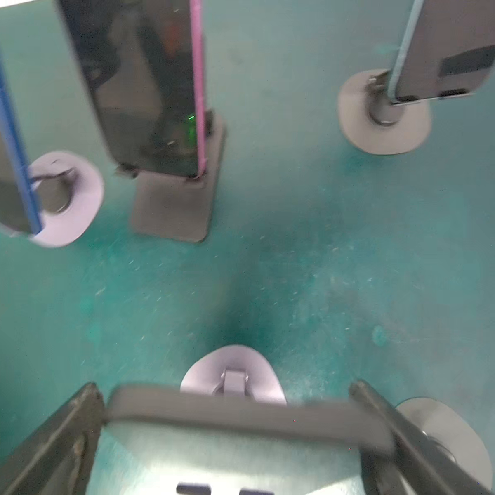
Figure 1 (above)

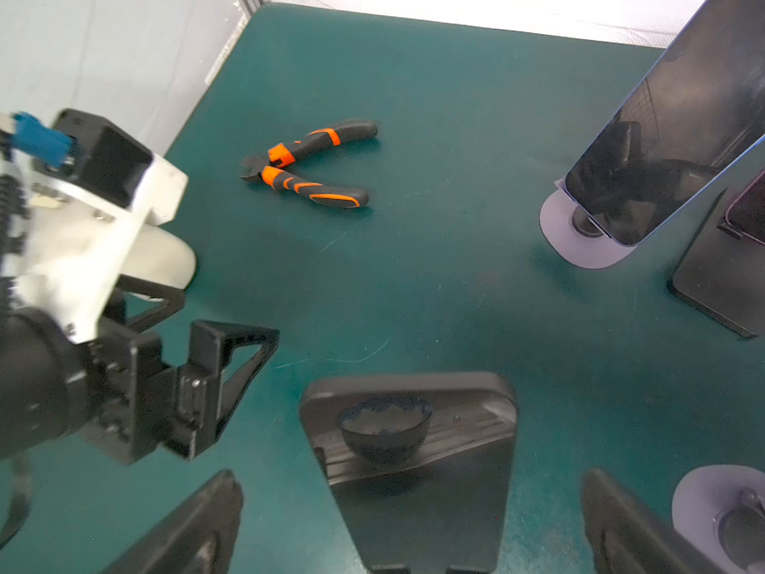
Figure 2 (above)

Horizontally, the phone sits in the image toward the right.
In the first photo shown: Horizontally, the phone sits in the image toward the left.
